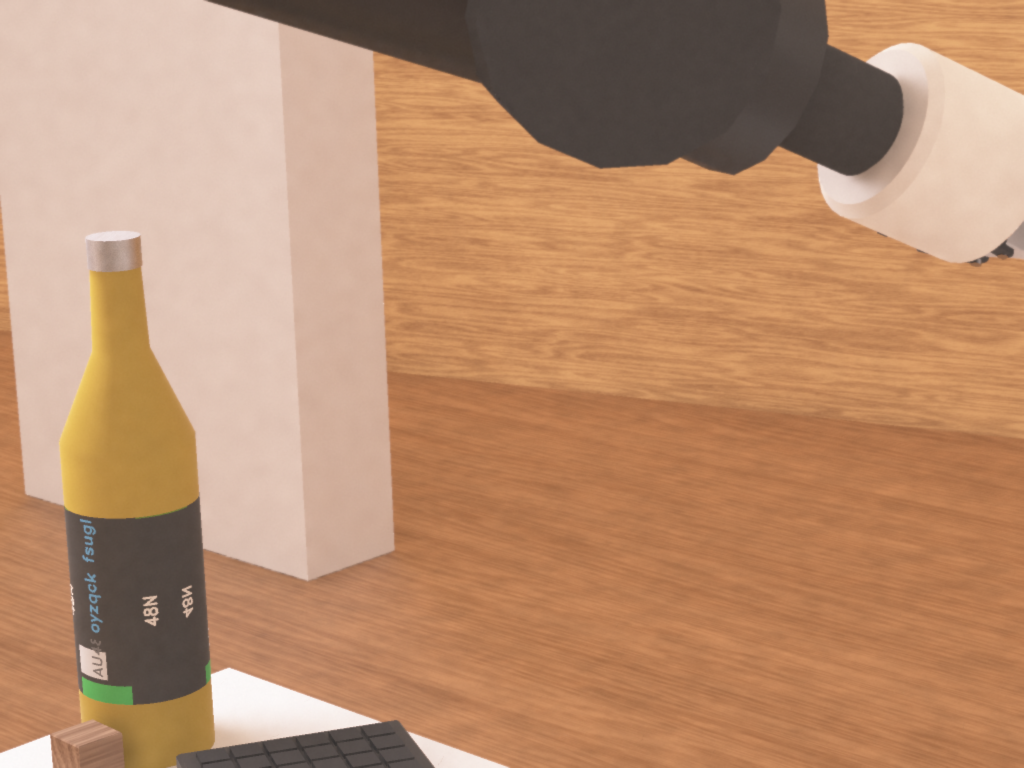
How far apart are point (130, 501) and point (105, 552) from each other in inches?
1.32

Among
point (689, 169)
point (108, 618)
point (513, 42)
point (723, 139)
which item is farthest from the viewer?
point (689, 169)

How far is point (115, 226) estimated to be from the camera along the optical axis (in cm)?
365.2

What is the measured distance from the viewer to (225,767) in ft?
4.164

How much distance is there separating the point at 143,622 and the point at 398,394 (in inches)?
129.29

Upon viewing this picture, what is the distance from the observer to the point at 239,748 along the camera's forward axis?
1.294m

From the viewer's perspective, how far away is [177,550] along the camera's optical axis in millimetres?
1298

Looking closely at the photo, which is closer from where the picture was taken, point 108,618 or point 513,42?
point 513,42

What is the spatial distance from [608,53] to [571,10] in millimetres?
19

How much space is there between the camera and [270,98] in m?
3.337

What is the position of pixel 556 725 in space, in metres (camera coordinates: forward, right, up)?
(2.944, 0.056, -0.433)

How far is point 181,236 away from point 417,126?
1134 millimetres

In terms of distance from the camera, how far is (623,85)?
0.757 m

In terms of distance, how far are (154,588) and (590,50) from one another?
626 mm

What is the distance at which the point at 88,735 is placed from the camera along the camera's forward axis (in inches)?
51.00

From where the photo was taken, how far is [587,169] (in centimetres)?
443.6

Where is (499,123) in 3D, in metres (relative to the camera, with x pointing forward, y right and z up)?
(4.504, -0.024, 0.505)

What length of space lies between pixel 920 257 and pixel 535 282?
2.590 feet

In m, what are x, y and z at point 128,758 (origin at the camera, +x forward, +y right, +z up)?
(1.316, -0.217, -0.212)

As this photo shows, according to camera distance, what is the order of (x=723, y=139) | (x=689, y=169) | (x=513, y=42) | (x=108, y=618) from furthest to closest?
(x=689, y=169), (x=108, y=618), (x=723, y=139), (x=513, y=42)

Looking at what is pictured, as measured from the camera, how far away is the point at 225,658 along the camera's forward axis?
320.6 centimetres

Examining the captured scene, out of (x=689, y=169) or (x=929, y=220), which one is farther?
(x=689, y=169)

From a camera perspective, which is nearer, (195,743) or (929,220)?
(929,220)
